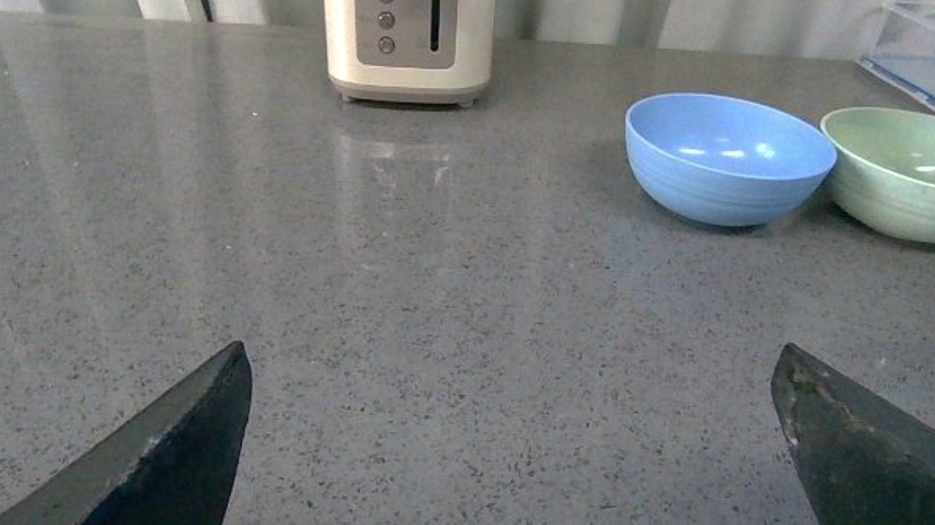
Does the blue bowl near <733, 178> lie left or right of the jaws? Right.
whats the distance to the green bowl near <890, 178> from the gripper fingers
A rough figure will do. About 393 mm.
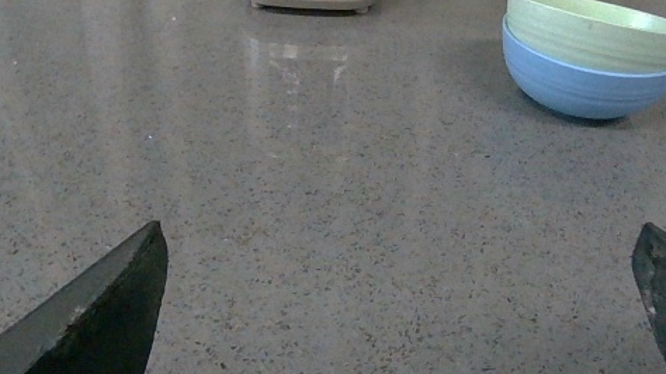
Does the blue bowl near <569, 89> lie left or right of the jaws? Right.
